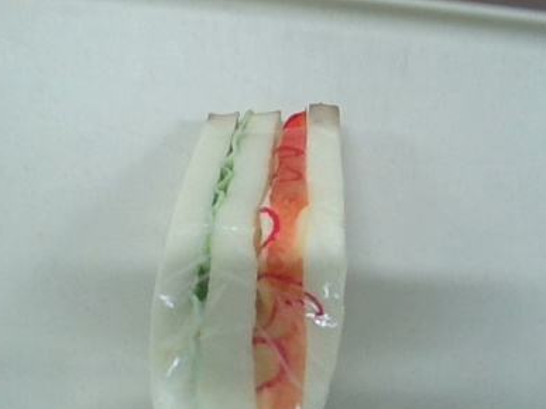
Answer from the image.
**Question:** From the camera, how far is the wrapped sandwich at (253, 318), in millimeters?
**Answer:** That's 123mm.

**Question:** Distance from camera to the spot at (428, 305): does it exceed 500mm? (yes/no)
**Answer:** no

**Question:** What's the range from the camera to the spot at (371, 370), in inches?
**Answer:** I'd estimate 8.8in.

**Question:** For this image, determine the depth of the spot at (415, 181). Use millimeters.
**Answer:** Somewhere near 221mm.

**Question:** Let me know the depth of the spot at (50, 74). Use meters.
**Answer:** It's roughly 0.208m from the lens.

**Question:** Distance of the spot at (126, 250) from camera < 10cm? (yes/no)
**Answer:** no

